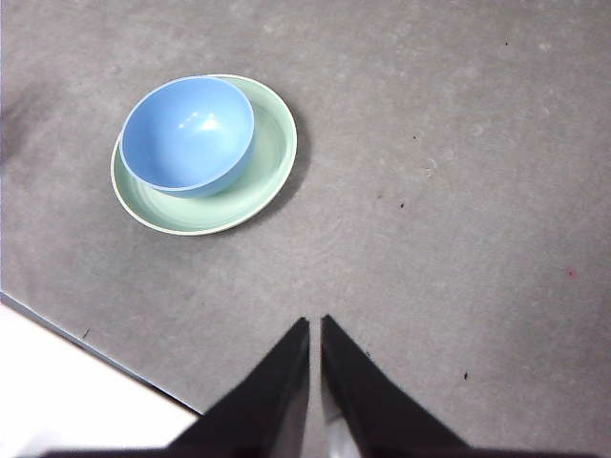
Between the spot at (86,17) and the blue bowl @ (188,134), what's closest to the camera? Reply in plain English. The blue bowl @ (188,134).
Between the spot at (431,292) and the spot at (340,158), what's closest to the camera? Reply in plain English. The spot at (431,292).
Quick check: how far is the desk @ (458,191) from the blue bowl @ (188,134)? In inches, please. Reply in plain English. Approximately 11.5 inches.
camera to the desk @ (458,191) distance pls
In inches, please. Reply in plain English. Estimated at 16.9 inches.
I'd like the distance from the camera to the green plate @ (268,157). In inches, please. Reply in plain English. Somewhere near 18.0 inches.
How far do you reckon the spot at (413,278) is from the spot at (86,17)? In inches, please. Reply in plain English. Straight line: 22.4 inches.
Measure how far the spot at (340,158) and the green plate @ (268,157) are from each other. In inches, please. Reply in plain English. About 3.0 inches.
